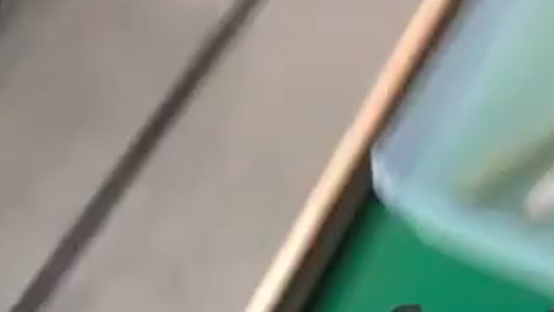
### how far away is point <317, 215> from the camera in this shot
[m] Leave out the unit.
0.4

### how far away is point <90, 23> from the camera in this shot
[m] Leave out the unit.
2.2

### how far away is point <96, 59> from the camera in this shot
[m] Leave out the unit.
2.1

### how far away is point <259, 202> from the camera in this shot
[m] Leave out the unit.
1.6

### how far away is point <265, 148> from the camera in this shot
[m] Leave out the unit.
1.7

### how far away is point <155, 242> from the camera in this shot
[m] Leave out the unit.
1.7

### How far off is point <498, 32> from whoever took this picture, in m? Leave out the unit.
0.5

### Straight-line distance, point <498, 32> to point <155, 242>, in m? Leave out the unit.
1.3

